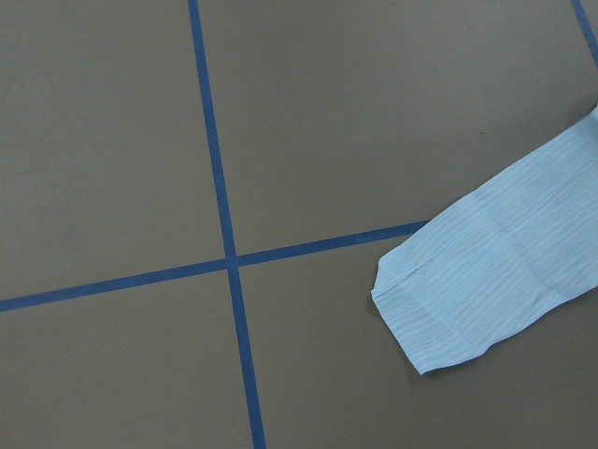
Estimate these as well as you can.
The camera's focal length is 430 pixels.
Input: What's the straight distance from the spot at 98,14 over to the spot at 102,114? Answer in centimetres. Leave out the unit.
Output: 11.7
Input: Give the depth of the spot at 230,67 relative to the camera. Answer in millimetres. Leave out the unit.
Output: 441
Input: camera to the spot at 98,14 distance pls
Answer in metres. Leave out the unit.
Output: 0.456
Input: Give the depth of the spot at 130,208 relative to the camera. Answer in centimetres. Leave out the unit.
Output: 40.6
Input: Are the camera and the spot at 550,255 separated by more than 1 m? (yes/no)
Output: no
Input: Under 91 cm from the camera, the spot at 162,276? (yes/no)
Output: yes
